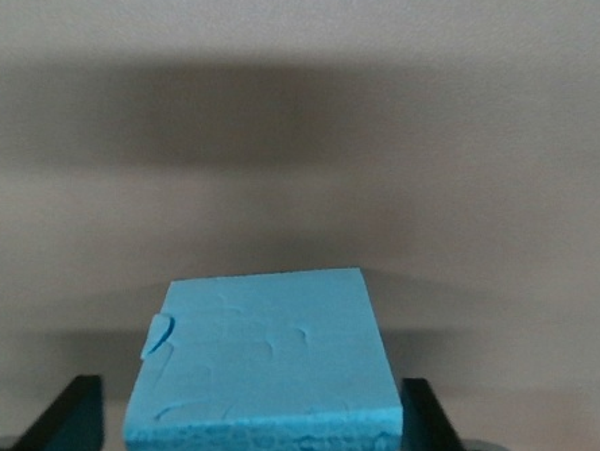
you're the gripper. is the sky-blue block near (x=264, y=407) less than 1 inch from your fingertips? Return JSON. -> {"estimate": false}
